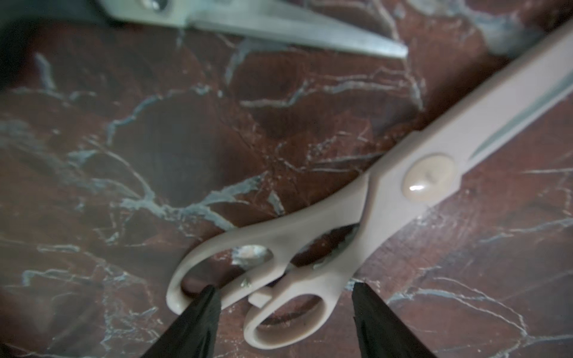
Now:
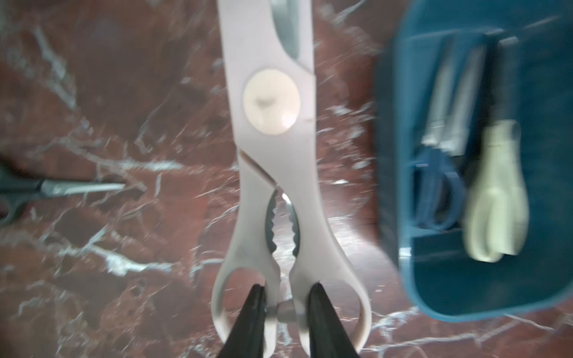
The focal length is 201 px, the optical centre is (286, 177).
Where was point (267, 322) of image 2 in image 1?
moved
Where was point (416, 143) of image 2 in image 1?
out of view
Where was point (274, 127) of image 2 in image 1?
moved
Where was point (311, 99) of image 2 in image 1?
moved
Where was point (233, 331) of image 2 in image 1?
on the gripper
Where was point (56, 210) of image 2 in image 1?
[125, 85]
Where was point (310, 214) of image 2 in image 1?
moved
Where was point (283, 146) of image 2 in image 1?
moved
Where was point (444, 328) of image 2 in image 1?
out of view
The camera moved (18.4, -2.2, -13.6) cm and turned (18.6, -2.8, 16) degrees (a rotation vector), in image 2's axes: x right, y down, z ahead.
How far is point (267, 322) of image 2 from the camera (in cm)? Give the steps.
In image 1: it moved, so can't triangulate
Depth ≈ 9.1 cm
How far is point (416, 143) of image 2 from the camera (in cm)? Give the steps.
In image 1: out of view, so can't triangulate
Depth ≈ 19.3 cm
